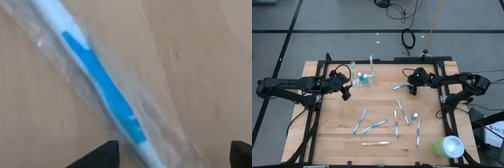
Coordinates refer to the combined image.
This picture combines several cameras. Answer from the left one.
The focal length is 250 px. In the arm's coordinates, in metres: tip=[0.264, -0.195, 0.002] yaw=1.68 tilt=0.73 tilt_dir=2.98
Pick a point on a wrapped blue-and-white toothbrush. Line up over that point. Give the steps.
Wrapped blue-and-white toothbrush: at (96, 77)
Spot straight below the gripper: (169, 152)
Offset right in the image ≈ -0.036 m
Offset up in the image ≈ 0.033 m
Image right, in the arm's axes = (cos(yaw), sin(yaw)) = (cos(1.68), sin(1.68)) = (-0.109, 0.994)
Image up, in the arm's axes = (-sin(yaw), cos(yaw)) = (-0.994, -0.109)
Move = offset right × image right + offset up × image up = -0.036 × (-0.109, 0.994) + 0.033 × (-0.994, -0.109) = (-0.029, -0.039) m
New position = tip + move = (0.264, -0.195) + (-0.029, -0.039) = (0.235, -0.234) m
Distance to move = √((-0.029)² + (-0.039)²) = 0.049 m
Lined up before the move (within 0.02 m)? 0.049 ≥ 0.02, so no
